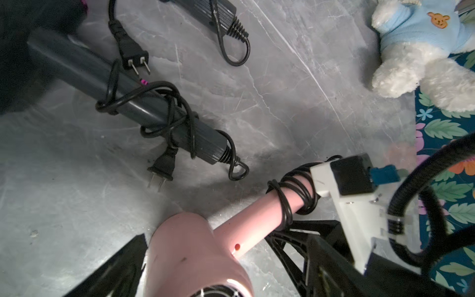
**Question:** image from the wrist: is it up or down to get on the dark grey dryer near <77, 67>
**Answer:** up

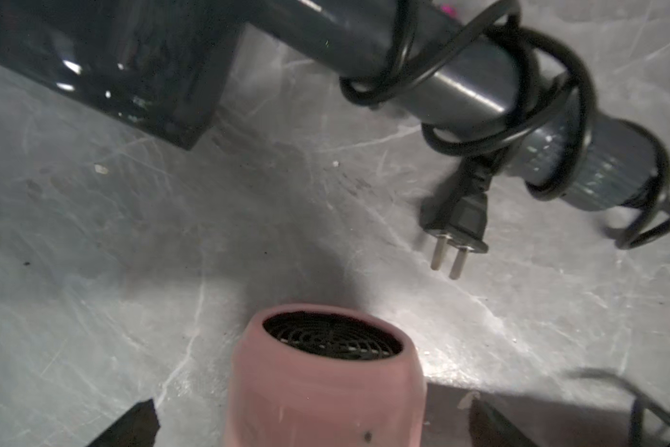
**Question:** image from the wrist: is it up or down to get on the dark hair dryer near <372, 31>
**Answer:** up

